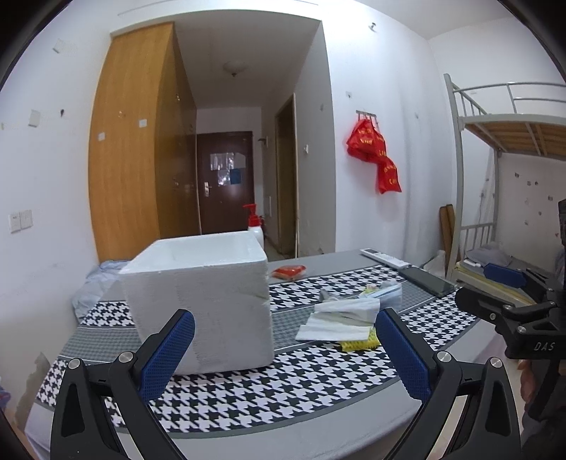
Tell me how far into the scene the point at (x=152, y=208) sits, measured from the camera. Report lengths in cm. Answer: 127.9 cm
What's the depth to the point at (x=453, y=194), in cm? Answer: 189.4 cm
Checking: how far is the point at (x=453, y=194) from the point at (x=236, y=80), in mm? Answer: 3157 mm
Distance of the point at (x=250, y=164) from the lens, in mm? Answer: 3777 mm
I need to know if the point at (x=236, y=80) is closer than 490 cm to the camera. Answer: yes
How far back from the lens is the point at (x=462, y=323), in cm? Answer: 29.8 cm
